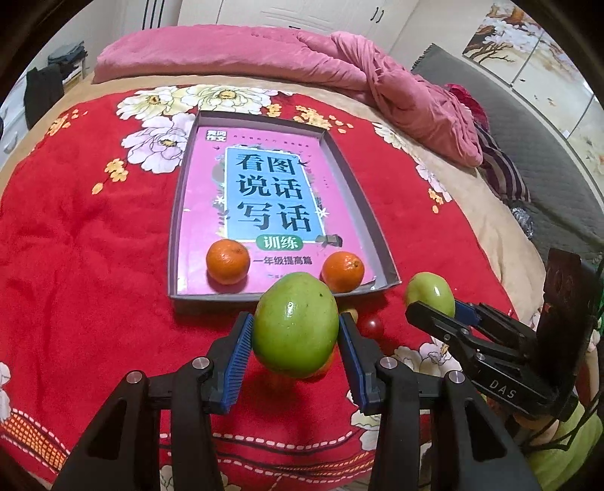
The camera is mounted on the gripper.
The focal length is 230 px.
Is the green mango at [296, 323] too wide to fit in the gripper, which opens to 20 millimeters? yes
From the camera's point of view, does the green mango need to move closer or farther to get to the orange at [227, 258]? farther
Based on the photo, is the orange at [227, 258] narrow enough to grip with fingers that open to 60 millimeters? yes
